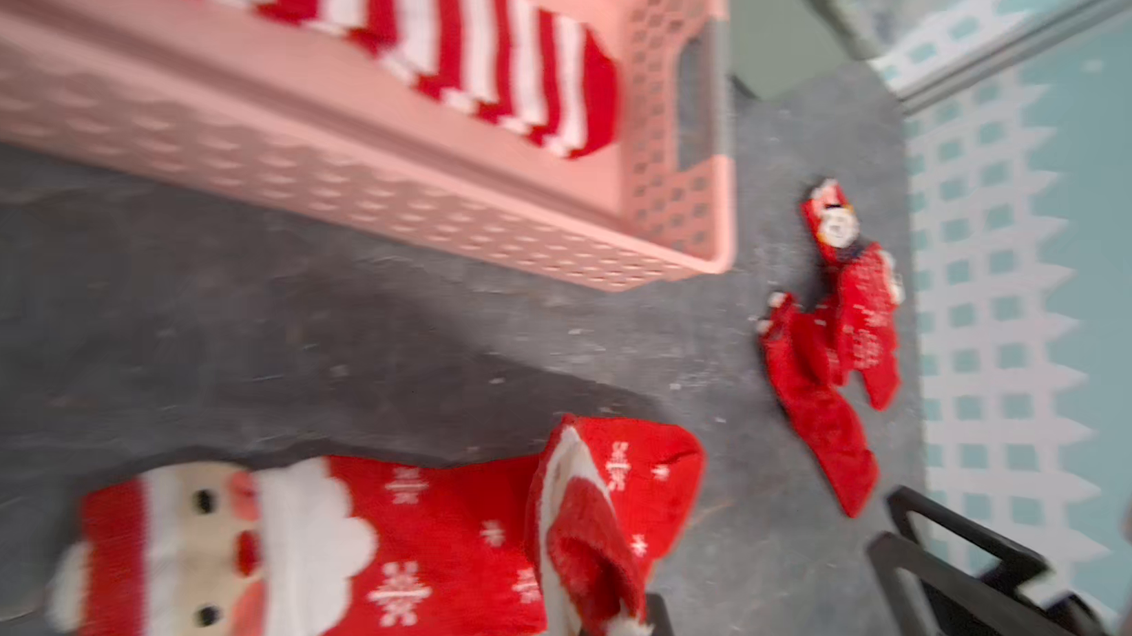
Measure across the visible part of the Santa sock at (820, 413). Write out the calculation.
True size ≈ 22.5 cm
Edges: (776, 296), (858, 513)
Size in the image = √((858 − 776)² + (513 − 296)²) = 232 px
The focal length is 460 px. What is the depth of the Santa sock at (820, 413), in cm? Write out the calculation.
Distance from the camera = focal length × true size / size in the image = 460 × 22.5 / 232 = 44.6 cm
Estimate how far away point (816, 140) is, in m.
0.508
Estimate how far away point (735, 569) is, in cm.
34.6
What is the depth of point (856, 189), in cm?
56.1
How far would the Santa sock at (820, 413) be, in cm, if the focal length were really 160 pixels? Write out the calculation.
Distance from the camera = focal length × true size / size in the image = 160 × 22.5 / 232 = 15.5 cm
